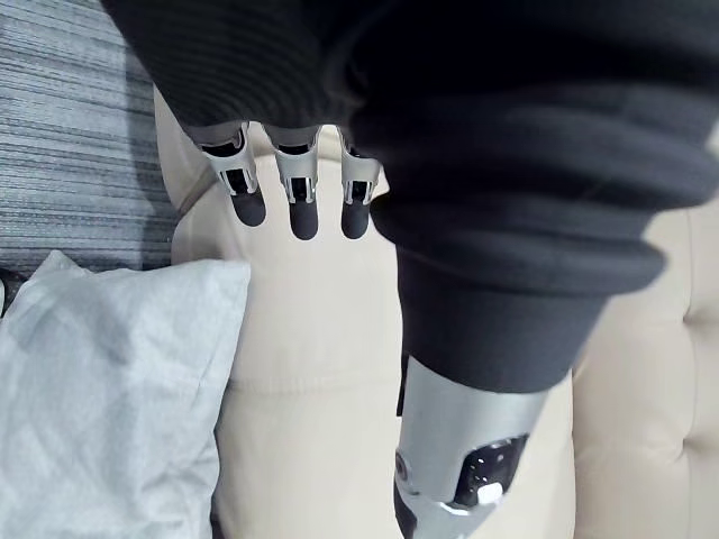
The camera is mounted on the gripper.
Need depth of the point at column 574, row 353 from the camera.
around 0.062 m
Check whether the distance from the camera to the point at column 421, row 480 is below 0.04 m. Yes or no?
no
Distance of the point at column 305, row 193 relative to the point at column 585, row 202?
around 0.147 m
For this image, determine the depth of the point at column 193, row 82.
around 0.071 m
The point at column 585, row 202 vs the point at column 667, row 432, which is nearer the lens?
the point at column 585, row 202
